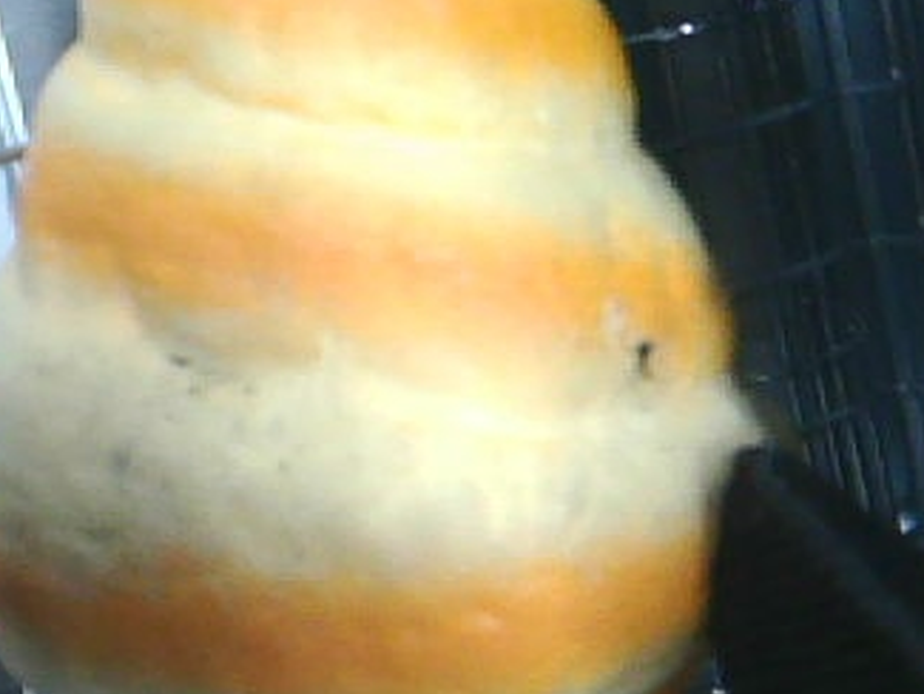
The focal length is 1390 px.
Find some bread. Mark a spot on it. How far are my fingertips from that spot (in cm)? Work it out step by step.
Where the fingertips would meet: at (343, 564), depth ≈ 11.7 cm
Bread: at (345, 422), depth ≈ 10.5 cm
Forward = object depth - fingertip depth = 10.5 - 11.7 = -1.2 cm
Right of the fingertips ≈ 0.0 cm
Down from the fingertips ≈ -1.4 cm
Total distance = √(forward² + right² + down²) = √((-1.2)² + 0.0² + (-1.4)²) = 1.8 cm
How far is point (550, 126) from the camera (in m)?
0.118
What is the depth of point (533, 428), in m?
0.107
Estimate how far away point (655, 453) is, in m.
0.112
